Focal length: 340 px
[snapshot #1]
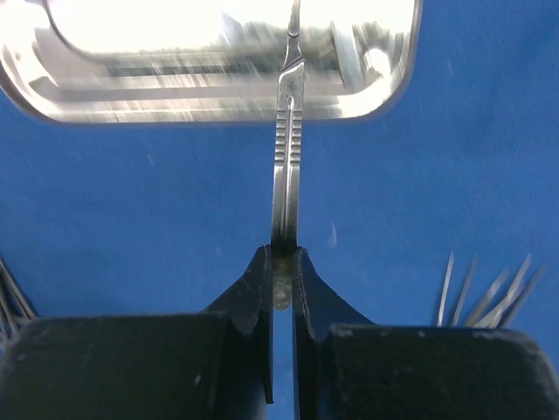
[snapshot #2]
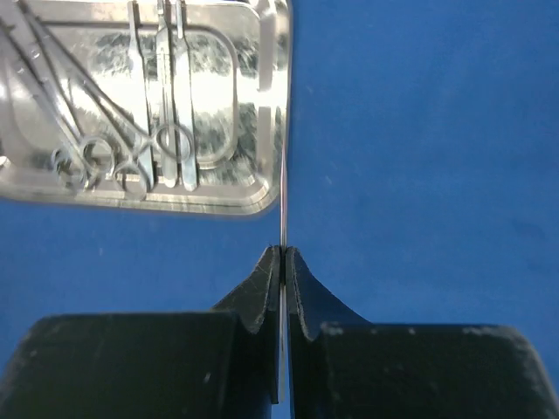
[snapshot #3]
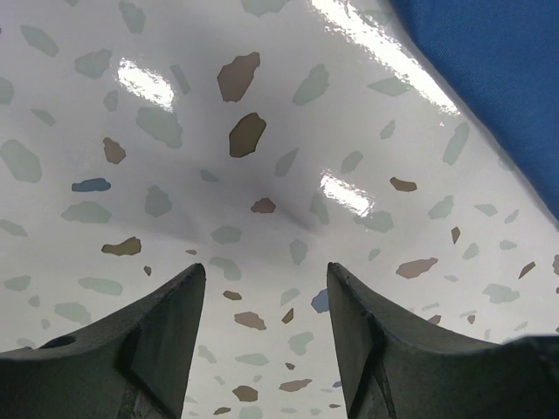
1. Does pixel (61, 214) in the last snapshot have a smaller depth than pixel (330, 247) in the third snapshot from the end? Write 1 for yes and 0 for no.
1
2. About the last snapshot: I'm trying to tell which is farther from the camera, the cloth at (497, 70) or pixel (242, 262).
pixel (242, 262)
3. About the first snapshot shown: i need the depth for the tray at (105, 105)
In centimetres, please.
approx. 21.5 cm
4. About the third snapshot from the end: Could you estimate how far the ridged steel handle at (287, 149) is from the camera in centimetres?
approx. 13.8 cm
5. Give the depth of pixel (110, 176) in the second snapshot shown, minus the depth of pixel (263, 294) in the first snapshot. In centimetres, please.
16.2 cm
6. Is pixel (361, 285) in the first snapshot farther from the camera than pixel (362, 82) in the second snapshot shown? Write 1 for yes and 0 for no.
1
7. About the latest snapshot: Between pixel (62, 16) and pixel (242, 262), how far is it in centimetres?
approx. 12.0 cm
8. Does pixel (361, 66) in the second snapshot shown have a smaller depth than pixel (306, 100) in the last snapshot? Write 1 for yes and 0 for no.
0
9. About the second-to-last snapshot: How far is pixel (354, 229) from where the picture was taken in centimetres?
approx. 25.4 cm
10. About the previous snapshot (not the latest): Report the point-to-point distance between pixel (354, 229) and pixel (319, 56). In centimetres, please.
approx. 12.1 cm
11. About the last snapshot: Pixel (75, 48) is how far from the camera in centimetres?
approx. 11.6 cm
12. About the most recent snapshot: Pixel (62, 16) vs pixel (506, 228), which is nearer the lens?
pixel (62, 16)
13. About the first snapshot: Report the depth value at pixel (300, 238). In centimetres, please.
approx. 24.8 cm
